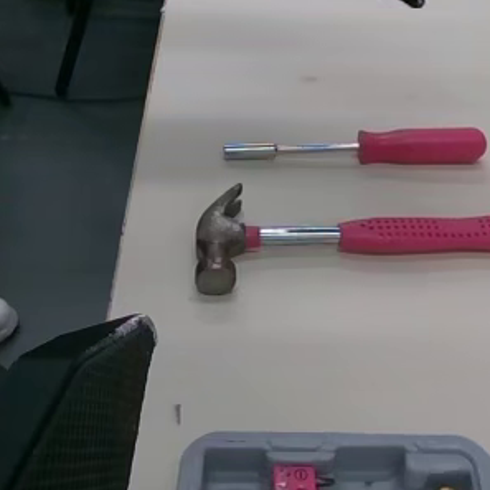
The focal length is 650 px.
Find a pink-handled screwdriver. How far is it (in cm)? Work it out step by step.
Position in the image: (461, 144)
Edge pixels: (225, 146), (485, 146)
Apparent size = 485 - 225 = 260 px
Real size ≈ 17.1 cm
Distance = focal length * real size / apparent size = 650 * 17.1 / 260 = 42.8 cm
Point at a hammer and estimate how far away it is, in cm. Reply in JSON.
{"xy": [221, 238], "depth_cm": 34.4}
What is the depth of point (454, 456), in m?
0.247
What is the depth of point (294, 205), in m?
0.387
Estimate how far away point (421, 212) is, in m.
0.390
